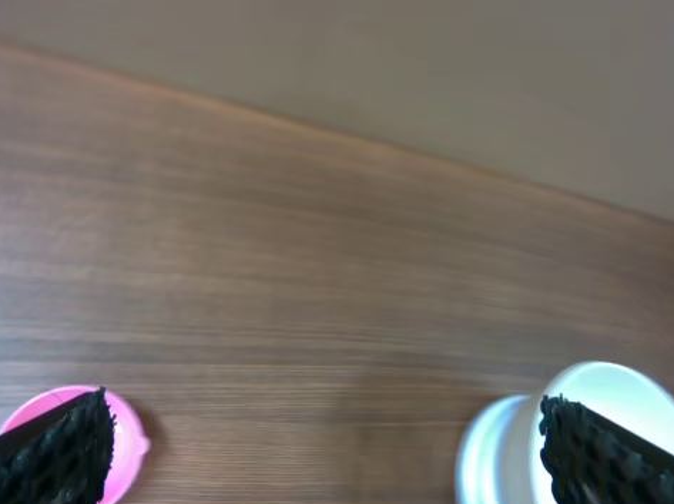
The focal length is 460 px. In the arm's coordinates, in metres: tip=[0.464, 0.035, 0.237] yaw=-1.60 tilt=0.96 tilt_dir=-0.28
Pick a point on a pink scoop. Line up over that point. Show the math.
Pink scoop: pixel (131, 443)
Spot straight below the gripper: (210, 464)
Offset right in the image ≈ -0.049 m
Offset up in the image ≈ 0.010 m
Image right, in the arm's axes = (cos(yaw), sin(yaw)) = (cos(-1.60), sin(-1.60)) = (-0.029, -1.000)
Image up, in the arm's axes = (-sin(yaw), cos(yaw)) = (1.000, -0.029)
Move = offset right × image right + offset up × image up = -0.049 × (-0.029, -1.000) + 0.010 × (1.000, -0.029) = (0.011, 0.049) m
Target = tip + move = (0.464, 0.035) + (0.011, 0.049) = (0.475, 0.084) m
Distance to move = √(0.011² + 0.049²) = 0.050 m
Lined up before the move (within 0.02 m)? 0.050 ≥ 0.02, so no
